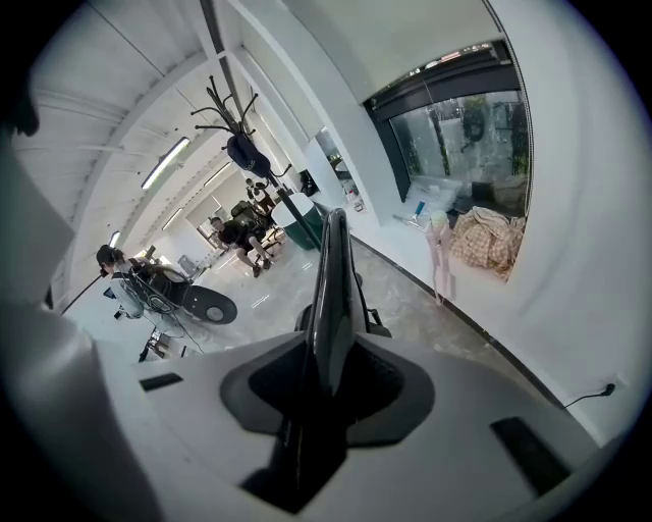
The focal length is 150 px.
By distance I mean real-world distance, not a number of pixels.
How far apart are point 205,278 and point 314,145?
3200 mm

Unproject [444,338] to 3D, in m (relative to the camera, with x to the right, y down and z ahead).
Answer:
(0.676, 0.466, 0.700)

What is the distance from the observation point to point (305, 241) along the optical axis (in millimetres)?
2197

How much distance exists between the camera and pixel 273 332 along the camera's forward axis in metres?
1.444

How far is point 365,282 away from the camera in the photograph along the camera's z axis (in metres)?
1.319

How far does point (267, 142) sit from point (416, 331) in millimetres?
3767

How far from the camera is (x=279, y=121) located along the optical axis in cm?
125.1

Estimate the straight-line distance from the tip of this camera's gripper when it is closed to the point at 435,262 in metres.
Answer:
0.791

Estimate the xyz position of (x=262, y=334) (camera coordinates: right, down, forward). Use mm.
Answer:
(-699, 836, 1504)

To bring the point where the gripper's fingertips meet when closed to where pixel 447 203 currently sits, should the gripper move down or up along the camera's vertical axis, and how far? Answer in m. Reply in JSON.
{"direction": "up", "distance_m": 0.341}

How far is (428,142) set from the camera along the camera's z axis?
0.633 m

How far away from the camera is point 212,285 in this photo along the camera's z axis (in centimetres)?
277.5

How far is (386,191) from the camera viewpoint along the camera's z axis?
0.907m

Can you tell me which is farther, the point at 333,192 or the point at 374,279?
the point at 333,192

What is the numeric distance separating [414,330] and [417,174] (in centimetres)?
100.1

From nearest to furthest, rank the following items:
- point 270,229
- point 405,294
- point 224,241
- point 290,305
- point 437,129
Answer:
point 437,129 → point 405,294 → point 290,305 → point 224,241 → point 270,229

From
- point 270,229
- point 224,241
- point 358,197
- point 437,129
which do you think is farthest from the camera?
point 270,229

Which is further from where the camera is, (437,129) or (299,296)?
(299,296)

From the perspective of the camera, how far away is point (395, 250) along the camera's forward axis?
3.436 feet

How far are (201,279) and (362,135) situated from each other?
3520 mm

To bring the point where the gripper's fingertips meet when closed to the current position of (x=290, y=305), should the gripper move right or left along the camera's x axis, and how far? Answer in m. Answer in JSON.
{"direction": "left", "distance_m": 0.383}

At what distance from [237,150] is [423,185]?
110.5 centimetres

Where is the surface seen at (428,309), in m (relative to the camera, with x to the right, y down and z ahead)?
(0.662, 0.337, 0.876)

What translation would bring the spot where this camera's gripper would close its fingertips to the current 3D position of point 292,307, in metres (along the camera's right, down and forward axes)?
(-0.353, 0.472, 1.467)

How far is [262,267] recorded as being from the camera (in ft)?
8.979

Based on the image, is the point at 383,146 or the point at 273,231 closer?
the point at 383,146

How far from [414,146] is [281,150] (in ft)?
9.641
